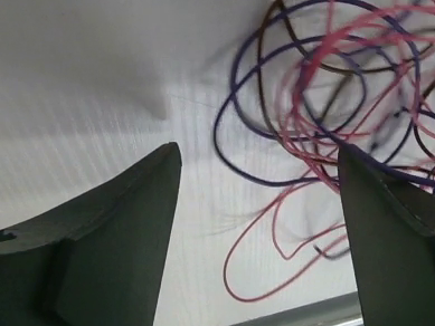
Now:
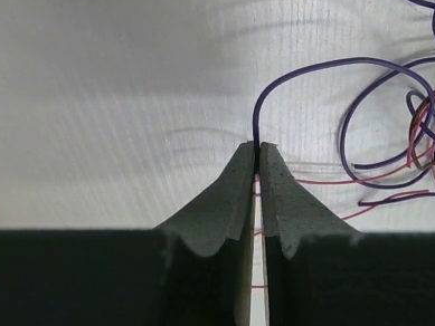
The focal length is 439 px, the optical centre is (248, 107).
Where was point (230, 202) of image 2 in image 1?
on the gripper
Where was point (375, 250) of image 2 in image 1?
on the gripper
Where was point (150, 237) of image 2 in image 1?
on the gripper
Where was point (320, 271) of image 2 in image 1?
on the gripper
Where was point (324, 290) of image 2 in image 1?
on the gripper
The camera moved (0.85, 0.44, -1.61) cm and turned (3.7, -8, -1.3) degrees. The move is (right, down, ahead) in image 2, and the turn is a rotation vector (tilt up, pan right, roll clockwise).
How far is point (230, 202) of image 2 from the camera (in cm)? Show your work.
Same point in image 1: it moves with the camera, so can't triangulate
Depth: about 9.2 cm
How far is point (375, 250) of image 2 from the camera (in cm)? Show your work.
Same point in image 1: it moves with the camera, so can't triangulate
Depth: about 3.2 cm
